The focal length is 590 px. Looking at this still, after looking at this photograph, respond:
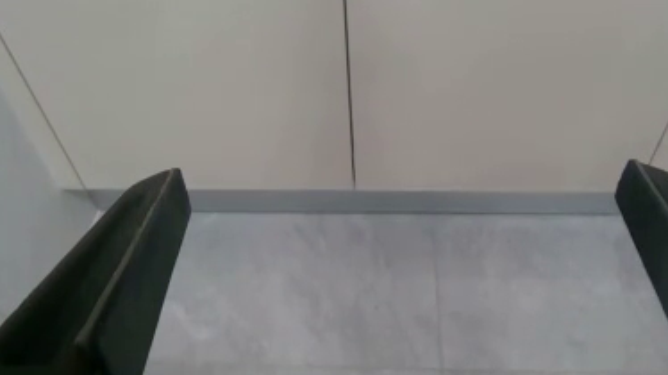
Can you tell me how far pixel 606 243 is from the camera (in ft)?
3.06

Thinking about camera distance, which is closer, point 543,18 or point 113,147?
point 543,18

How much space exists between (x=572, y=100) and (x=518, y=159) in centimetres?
11.8

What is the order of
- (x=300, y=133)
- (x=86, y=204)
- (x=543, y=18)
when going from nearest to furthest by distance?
(x=543, y=18) → (x=300, y=133) → (x=86, y=204)

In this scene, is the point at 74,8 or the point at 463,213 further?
the point at 463,213

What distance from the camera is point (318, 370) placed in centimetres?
82.2

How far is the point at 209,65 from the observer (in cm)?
72.2

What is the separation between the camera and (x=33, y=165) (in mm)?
836

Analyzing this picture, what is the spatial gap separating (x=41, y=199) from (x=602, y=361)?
0.85 meters

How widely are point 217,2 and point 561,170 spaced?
0.53 metres

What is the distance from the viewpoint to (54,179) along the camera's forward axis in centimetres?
88.9

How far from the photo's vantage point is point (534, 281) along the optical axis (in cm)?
89.7

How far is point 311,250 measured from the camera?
0.97 meters

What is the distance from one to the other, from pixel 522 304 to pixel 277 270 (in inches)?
15.42

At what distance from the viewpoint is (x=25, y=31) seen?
699 millimetres

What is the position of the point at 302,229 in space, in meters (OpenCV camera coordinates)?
(-0.052, 0.073, 0.996)

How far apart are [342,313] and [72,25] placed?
20.96 inches

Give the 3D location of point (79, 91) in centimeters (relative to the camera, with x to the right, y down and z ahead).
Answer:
(-32.8, -12.3, 76.4)

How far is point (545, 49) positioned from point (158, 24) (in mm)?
455

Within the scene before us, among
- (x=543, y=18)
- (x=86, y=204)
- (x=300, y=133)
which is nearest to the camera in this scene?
(x=543, y=18)

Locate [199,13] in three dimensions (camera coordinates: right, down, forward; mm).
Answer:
(-152, -197, 669)

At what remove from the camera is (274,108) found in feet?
2.52

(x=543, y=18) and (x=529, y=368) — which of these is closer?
(x=543, y=18)
